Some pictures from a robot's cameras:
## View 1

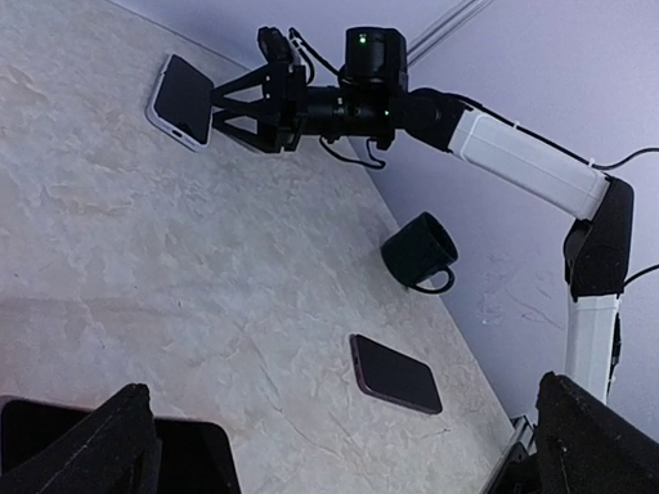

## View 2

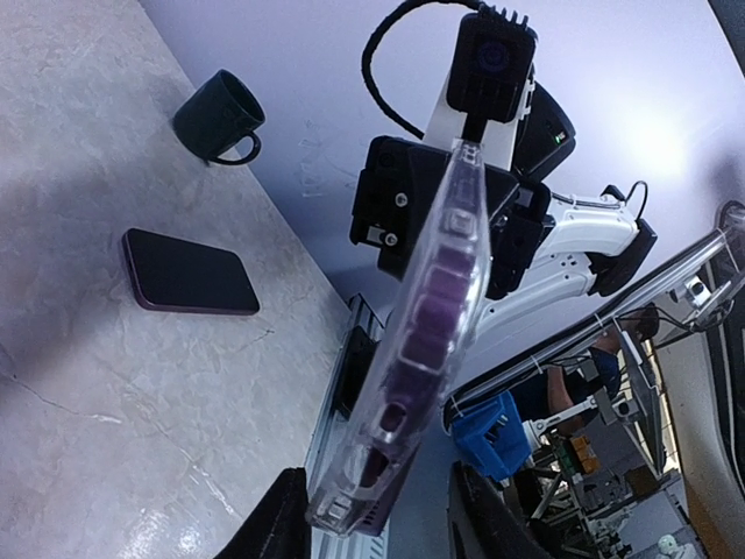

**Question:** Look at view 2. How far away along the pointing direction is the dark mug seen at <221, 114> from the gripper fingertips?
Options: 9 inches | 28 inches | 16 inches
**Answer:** 16 inches

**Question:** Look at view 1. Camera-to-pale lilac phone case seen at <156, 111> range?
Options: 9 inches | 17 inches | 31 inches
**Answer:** 17 inches

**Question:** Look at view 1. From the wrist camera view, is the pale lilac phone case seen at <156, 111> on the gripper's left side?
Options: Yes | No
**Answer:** Yes

